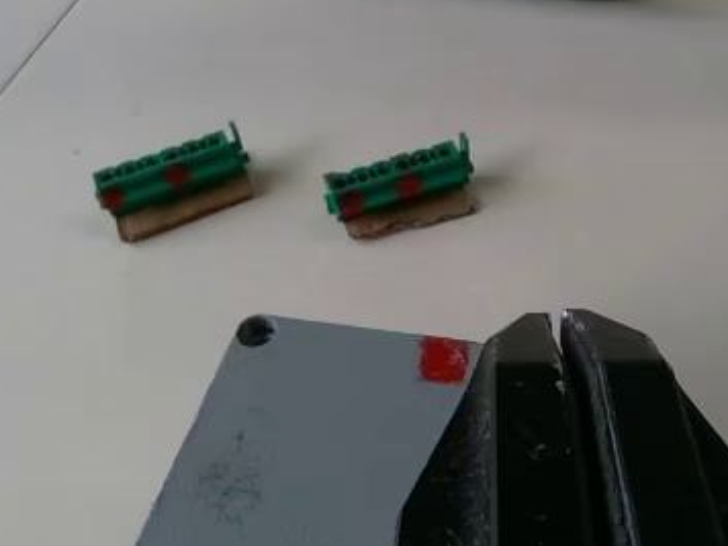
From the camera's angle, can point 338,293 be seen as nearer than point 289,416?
No

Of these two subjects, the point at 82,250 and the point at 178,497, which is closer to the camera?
the point at 178,497

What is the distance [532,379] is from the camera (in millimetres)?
74

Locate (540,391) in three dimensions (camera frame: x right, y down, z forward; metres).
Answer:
(0.016, 0.011, 0.072)

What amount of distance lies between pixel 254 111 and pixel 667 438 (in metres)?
0.251

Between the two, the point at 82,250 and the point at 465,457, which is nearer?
the point at 465,457

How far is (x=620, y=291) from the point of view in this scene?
8.80 inches

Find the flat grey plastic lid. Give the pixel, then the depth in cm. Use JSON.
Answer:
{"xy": [303, 495], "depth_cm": 14.0}

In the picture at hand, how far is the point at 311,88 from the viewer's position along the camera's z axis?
11.88 inches

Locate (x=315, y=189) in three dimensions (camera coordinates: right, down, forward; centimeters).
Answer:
(-1.5, -2.7, 26.7)

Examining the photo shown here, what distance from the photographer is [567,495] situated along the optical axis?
0.061 m

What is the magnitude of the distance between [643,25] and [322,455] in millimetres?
240

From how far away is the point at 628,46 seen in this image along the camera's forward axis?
0.300m

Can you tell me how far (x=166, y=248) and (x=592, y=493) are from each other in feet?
0.686

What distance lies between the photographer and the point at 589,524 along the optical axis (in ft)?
0.198

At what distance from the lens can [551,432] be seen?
6.7 centimetres

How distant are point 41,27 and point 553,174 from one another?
0.733ft

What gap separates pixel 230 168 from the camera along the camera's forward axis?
0.862 feet
